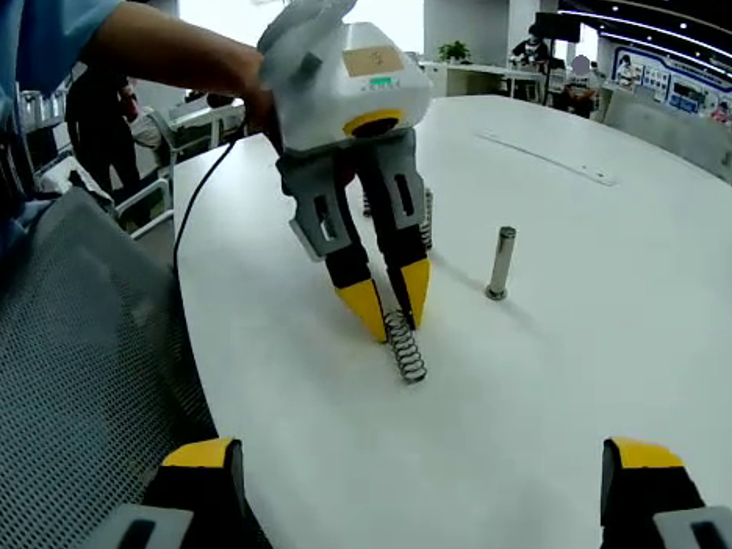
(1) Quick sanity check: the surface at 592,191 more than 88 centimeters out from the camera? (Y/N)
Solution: N.
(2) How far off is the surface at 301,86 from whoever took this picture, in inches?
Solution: 4.9 inches.
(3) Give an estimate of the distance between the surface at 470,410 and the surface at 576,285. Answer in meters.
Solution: 0.154 meters.
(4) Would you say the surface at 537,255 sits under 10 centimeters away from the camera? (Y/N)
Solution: N.
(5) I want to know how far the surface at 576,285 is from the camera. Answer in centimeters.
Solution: 23.8 centimeters.
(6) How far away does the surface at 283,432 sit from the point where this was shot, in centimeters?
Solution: 17.2 centimeters.
